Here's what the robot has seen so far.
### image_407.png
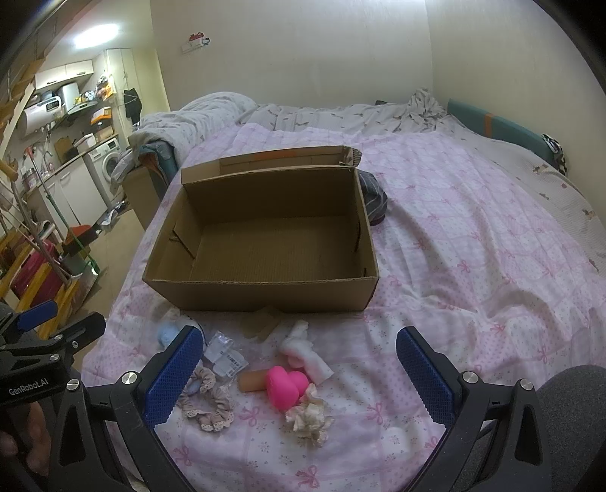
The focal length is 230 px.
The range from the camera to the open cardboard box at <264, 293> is twenty-five centimetres.
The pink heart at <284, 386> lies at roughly nineteen centimetres from the camera.
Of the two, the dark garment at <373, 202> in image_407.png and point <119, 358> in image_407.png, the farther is the dark garment at <373, 202> in image_407.png.
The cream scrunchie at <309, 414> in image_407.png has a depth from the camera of seventeen centimetres.
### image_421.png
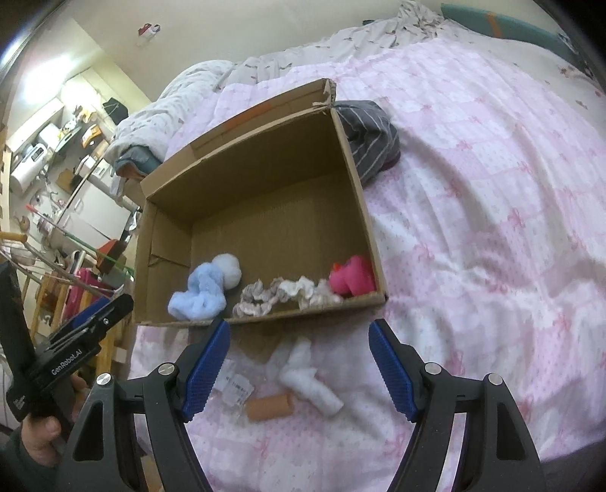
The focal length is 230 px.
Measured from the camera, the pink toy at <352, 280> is twenty centimetres away.
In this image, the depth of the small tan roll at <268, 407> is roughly twenty centimetres.
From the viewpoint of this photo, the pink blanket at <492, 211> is eighteen centimetres away.
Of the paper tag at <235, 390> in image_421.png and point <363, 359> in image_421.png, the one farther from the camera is the paper tag at <235, 390> in image_421.png.
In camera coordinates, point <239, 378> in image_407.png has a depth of twenty-three centimetres.
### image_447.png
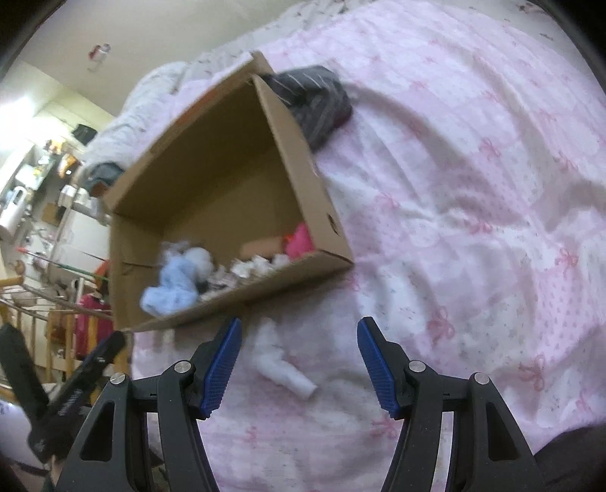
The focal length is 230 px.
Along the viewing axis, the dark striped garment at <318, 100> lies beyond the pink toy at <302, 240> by three centimetres.
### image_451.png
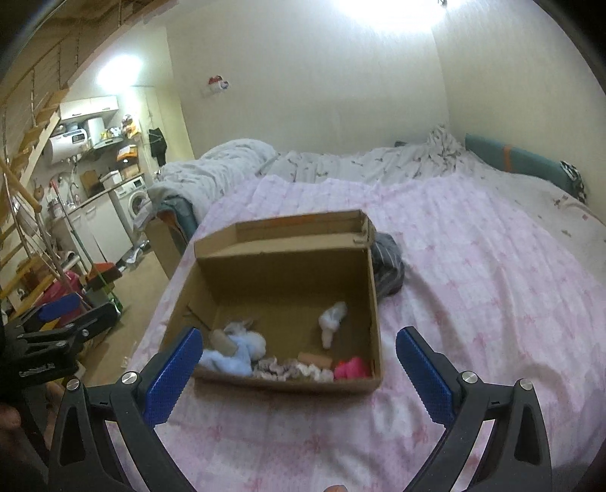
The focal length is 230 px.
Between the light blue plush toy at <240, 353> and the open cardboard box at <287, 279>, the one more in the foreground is the light blue plush toy.
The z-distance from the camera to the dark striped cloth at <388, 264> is thirty-seven centimetres.
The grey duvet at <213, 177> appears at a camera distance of seventy-eight centimetres.
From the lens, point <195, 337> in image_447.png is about twenty-six centimetres away.
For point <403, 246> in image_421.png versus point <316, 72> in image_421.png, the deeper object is point <316, 72> in image_421.png.
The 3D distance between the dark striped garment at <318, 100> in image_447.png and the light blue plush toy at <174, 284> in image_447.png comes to twenty-seven centimetres.
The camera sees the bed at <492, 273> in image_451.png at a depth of thirty-four centimetres.
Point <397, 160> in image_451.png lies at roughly one hundred eighteen centimetres from the camera.
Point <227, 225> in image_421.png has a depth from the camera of thirty-three centimetres.
